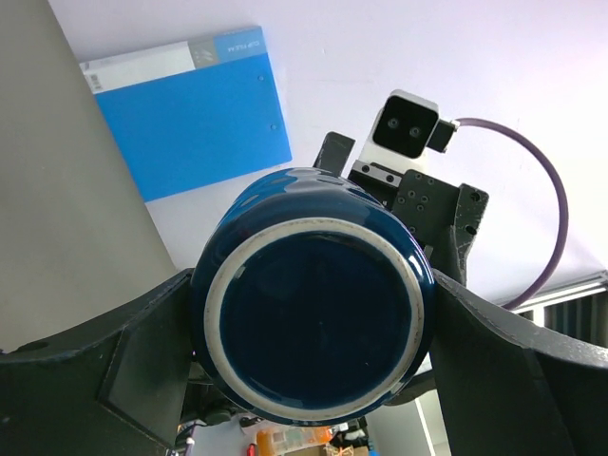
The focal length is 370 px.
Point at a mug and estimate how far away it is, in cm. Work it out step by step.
Pixel: (313, 306)
Endpoints: (213, 233), (410, 378)
Span in pixels = √((410 - 213)² + (378 - 233)²) = 245 px
Physical span ≈ 7.9 cm
Depth = focal length · physical span / span in pixels = 370 · 7.9 / 245 = 11.9 cm
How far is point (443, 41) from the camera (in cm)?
66.0
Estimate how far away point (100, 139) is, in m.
0.588
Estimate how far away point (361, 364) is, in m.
0.120
